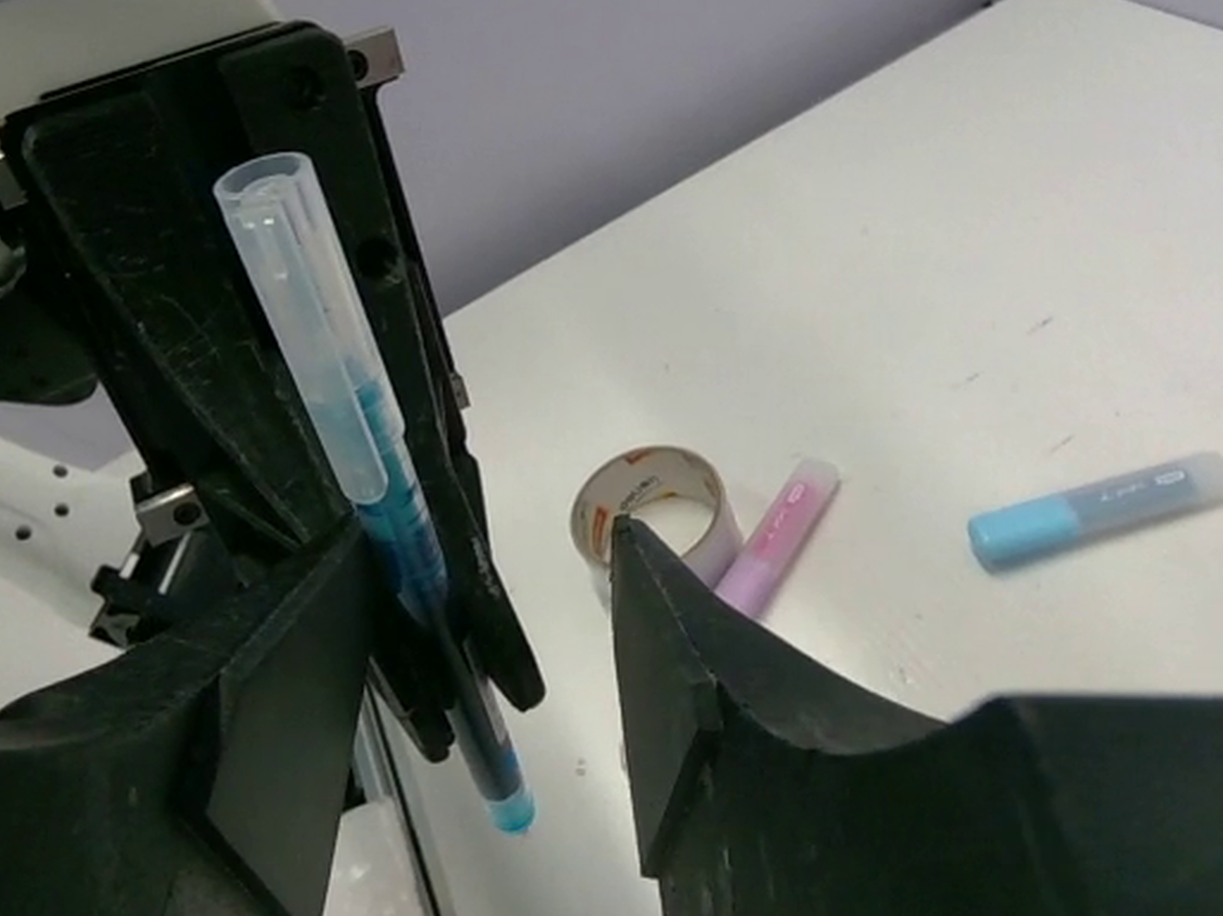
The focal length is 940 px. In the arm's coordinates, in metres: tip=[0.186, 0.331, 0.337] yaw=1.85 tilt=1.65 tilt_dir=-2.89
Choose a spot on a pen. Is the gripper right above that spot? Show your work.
Pen: at (384, 510)
Where the gripper would land: (490, 538)
Error right in the image ≈ -0.009 m
Error up in the image ≈ -0.006 m, ignoring height (the point only appears above the landing spot because of the viewpoint)
Image right, in the arm's axes = (cos(yaw), sin(yaw)) = (cos(1.85), sin(1.85)) = (-0.276, 0.961)
Image up, in the arm's axes = (-sin(yaw), cos(yaw)) = (-0.961, -0.276)
Move = error right × image right + error up × image up = -0.009 × (-0.276, 0.961) + (-0.006) × (-0.961, -0.276) = (0.008, -0.007) m
Goal = tip + move = (0.186, 0.331) + (0.008, -0.007) = (0.194, 0.324) m
Distance to move = √(0.008² + (-0.007)²) = 0.011 m
Lined up (within 0.02 m)? 0.011 < 0.02, so yes
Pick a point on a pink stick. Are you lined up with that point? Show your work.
Pink stick: at (774, 534)
Where the gripper would land: (490, 538)
Error right in the image ≈ 0.026 m
Error up in the image ≈ 0.212 m
Image right, in the arm's axes = (cos(yaw), sin(yaw)) = (cos(1.85), sin(1.85)) = (-0.276, 0.961)
Image up, in the arm's axes = (-sin(yaw), cos(yaw)) = (-0.961, -0.276)
Move = error right × image right + error up × image up = 0.026 × (-0.276, 0.961) + 0.212 × (-0.961, -0.276) = (-0.211, -0.034) m
Goal = tip + move = (0.186, 0.331) + (-0.211, -0.034) = (-0.025, 0.297) m
Distance to move = √((-0.211)² + (-0.034)²) = 0.214 m
Lined up (within 0.02 m)? 0.214 ≥ 0.02, so no
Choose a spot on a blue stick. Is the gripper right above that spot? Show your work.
Blue stick: at (1102, 510)
Where the gripper would land: (490, 538)
Error right in the image ≈ 0.176 m
Error up in the image ≈ 0.187 m
Image right, in the arm's axes = (cos(yaw), sin(yaw)) = (cos(1.85), sin(1.85)) = (-0.276, 0.961)
Image up, in the arm's axes = (-sin(yaw), cos(yaw)) = (-0.961, -0.276)
Move = error right × image right + error up × image up = 0.176 × (-0.276, 0.961) + 0.187 × (-0.961, -0.276) = (-0.228, 0.118) m
Goal = tip + move = (0.186, 0.331) + (-0.228, 0.118) = (-0.042, 0.449) m
Distance to move = √((-0.228)² + 0.118²) = 0.257 m
Lined up (within 0.02 m)? 0.257 ≥ 0.02, so no
